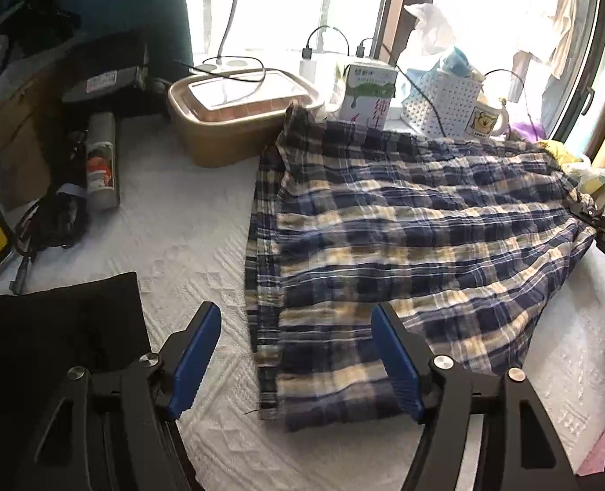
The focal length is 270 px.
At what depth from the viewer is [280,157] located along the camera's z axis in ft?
0.79

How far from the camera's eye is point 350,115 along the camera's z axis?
0.28 metres

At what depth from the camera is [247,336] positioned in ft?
0.51

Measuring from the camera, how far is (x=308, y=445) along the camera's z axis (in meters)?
0.12

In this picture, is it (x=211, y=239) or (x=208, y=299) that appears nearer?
(x=208, y=299)

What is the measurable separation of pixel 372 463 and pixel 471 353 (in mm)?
93

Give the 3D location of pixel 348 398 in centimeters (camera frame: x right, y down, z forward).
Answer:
(2.4, 7.8, 11.9)

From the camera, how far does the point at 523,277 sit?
18.4 centimetres

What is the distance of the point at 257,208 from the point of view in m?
0.21

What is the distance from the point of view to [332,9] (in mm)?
1270

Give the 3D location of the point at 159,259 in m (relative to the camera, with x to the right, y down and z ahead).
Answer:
(-0.105, 0.011, 0.179)

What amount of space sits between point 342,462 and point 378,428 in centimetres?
2.9

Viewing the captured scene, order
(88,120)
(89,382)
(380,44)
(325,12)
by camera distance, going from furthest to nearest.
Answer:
(325,12) → (380,44) → (88,120) → (89,382)

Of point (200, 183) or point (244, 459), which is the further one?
point (200, 183)

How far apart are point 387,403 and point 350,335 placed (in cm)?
4.9

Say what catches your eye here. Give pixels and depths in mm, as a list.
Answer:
- spray can (101, 161): 170 mm

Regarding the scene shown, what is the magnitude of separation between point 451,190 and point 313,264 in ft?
0.59

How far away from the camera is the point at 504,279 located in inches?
7.36
